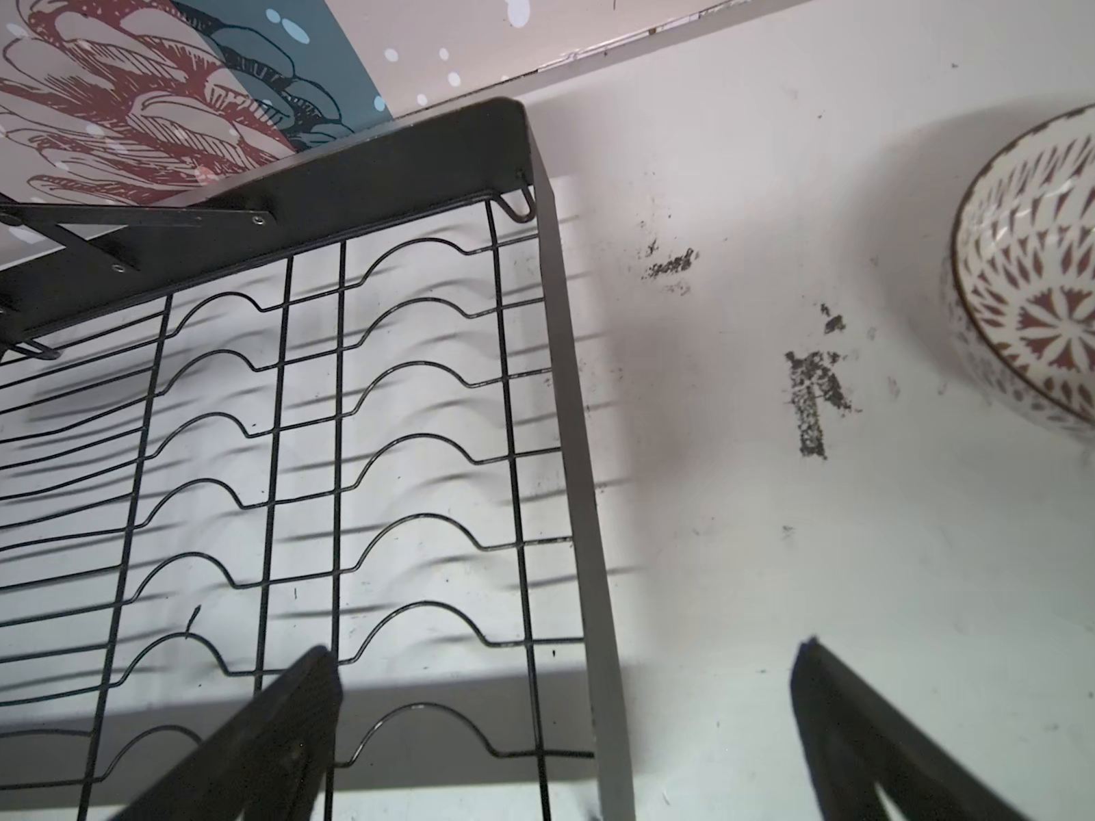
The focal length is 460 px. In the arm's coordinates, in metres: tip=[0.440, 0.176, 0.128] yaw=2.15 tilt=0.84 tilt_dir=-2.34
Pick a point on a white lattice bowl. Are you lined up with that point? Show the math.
White lattice bowl: pixel (1085, 285)
Where the gripper would land if lowered straight down: (624, 622)
Gap right in the picture: about 0.188 m
Gap up in the picture: about 0.117 m
Picture right, in the arm's axes = (cos(yaw), sin(yaw)) = (cos(2.15), sin(2.15)) = (-0.547, 0.837)
Picture up, in the arm's axes = (-sin(yaw), cos(yaw)) = (-0.837, -0.547)
Move = gap right * picture right + gap up * picture up = 0.188 * (-0.547, 0.837) + 0.117 * (-0.837, -0.547) = (-0.201, 0.093) m
Goal = tip + move = (0.440, 0.176) + (-0.201, 0.093) = (0.239, 0.269) m
Length of the move = sqrt((-0.201)^2 + 0.093^2) = 0.221 m
Lined up (within 0.02 m)? 0.221 >= 0.02, so no
